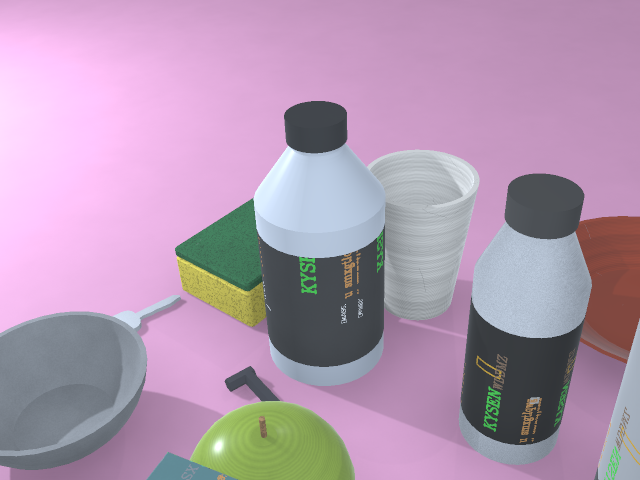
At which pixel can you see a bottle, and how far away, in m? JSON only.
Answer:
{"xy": [322, 251], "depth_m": 0.348}

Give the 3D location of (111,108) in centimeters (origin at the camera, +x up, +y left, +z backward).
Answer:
(13.1, 20.8, -71.8)

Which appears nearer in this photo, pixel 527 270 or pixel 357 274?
pixel 527 270

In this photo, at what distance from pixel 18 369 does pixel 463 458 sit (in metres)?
0.24

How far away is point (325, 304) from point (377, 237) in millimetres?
43

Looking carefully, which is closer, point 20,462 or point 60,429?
point 20,462

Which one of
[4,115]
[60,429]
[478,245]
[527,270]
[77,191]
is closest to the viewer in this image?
[527,270]

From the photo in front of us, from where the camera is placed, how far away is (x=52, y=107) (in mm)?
726

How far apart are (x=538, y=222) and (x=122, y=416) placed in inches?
8.39

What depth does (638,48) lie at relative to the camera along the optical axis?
79.0 centimetres

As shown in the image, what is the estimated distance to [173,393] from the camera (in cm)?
40.2

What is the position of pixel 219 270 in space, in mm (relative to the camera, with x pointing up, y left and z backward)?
(-18, 61, -435)

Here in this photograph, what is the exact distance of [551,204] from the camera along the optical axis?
285mm

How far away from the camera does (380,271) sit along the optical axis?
0.38 meters

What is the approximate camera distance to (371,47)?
82.6cm

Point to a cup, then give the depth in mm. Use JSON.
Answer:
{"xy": [424, 230], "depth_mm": 394}

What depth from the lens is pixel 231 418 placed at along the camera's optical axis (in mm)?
304

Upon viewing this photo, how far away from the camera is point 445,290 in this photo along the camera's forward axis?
43.3cm

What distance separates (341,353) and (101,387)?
0.14m
